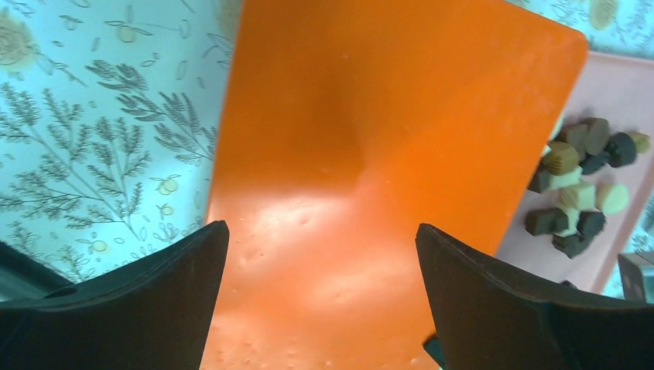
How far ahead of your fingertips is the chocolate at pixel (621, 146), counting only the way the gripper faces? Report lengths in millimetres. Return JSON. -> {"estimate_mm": 153}
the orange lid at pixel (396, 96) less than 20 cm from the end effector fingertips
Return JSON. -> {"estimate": true}
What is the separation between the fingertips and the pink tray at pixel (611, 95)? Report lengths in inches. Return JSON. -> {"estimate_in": 13.1}
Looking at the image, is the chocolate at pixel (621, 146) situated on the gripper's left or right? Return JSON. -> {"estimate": "right"}
